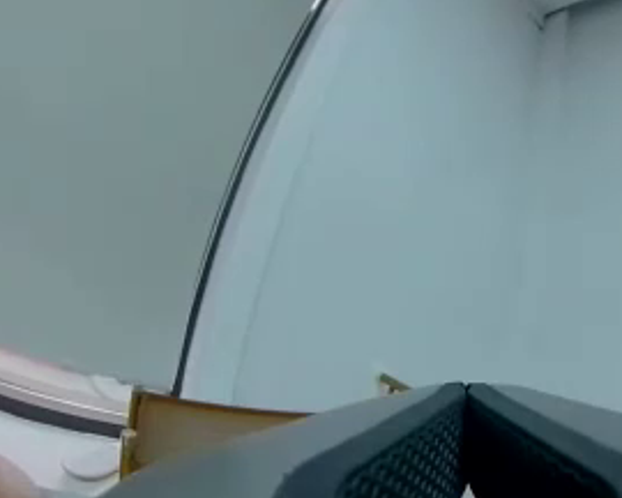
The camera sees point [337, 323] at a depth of 103.0 cm.
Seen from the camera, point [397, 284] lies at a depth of 109.2 cm.
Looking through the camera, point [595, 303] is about 89.2 cm away.
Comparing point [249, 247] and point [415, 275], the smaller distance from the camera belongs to point [249, 247].
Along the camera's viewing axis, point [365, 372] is 107.1 cm out.
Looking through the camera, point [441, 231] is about 114.0 cm away.
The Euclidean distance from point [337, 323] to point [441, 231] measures 46.9 cm.
